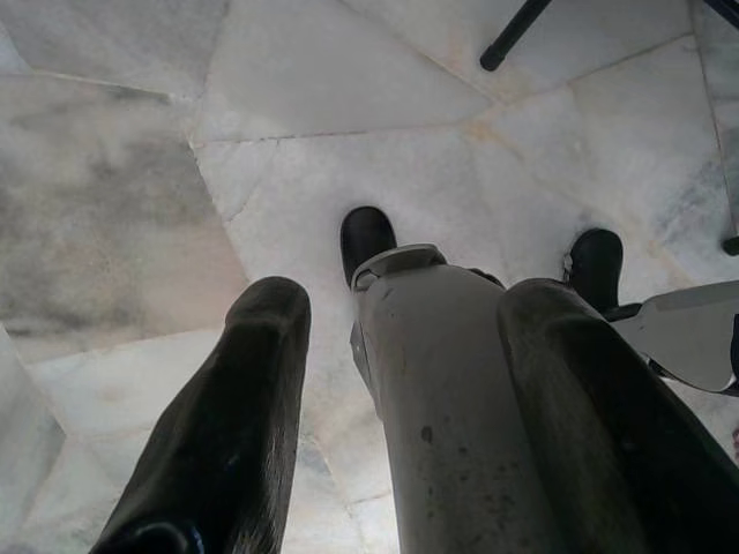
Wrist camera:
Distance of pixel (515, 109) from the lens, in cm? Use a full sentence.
Pixel (515, 109) lies at roughly 58.4 centimetres from the camera.
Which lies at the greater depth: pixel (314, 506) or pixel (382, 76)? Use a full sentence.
Of pixel (314, 506) and pixel (382, 76), the one with the larger depth is pixel (314, 506).
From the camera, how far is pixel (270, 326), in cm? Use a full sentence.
Pixel (270, 326) lies at roughly 7.7 centimetres from the camera.
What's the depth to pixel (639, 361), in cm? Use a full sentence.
The camera is separated from pixel (639, 361) by 6.9 centimetres.
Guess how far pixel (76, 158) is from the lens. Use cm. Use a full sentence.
The distance from the camera to pixel (76, 158) is 55.7 centimetres.
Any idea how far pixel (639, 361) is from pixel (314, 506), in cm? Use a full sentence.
The distance of pixel (639, 361) from pixel (314, 506) is about 67.1 centimetres.
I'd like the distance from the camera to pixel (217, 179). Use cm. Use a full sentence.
In this image, the depth of pixel (217, 179) is roughly 57.2 centimetres.
